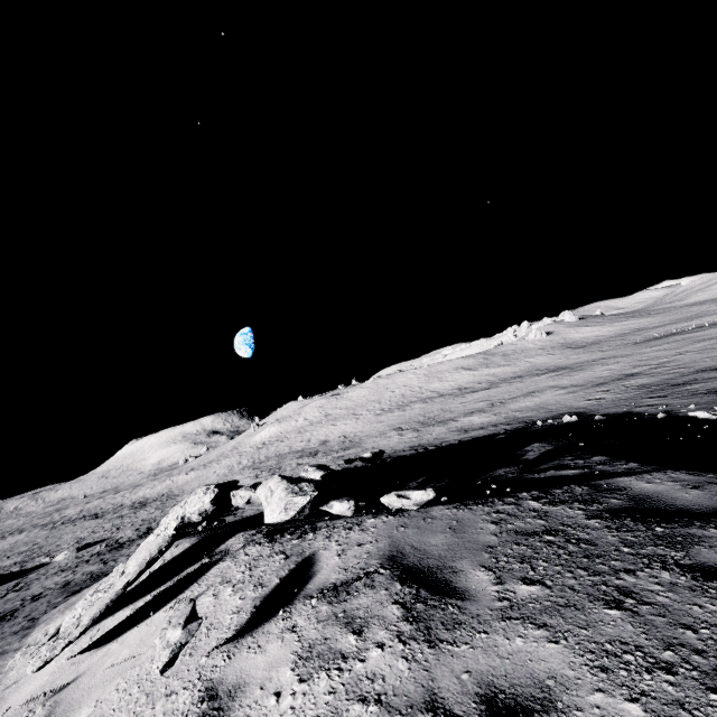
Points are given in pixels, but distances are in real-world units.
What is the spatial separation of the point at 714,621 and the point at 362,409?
213 feet

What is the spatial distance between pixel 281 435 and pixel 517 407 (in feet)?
162

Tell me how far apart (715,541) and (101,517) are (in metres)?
71.1

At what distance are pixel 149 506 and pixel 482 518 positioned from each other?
56896 millimetres

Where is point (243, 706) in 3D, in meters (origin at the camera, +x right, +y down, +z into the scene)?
(-0.87, 2.64, 2.72)

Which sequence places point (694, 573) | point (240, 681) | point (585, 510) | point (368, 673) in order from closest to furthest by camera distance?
1. point (368, 673)
2. point (694, 573)
3. point (240, 681)
4. point (585, 510)

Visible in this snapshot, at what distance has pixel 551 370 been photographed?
163 ft

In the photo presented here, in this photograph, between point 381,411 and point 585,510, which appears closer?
point 585,510

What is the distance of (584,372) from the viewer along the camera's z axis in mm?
40969

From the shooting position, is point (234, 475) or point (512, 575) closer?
point (512, 575)

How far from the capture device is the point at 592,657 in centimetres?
223

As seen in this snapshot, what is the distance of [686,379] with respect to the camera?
83.8 feet

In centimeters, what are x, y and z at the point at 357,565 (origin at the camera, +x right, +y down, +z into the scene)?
(-1, 229, 398)

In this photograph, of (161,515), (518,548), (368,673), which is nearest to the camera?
(368,673)

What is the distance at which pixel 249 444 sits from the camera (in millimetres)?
77188

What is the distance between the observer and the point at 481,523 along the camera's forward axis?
4.18 m

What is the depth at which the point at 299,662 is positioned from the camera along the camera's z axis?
2912 mm

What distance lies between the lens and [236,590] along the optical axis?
4.67 meters

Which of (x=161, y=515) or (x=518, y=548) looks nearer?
(x=518, y=548)

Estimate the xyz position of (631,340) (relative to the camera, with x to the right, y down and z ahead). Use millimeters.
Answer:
(43920, -2976, 57719)

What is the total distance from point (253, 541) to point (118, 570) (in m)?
2.29

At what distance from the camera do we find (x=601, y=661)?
2.19 metres

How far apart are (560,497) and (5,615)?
1848cm
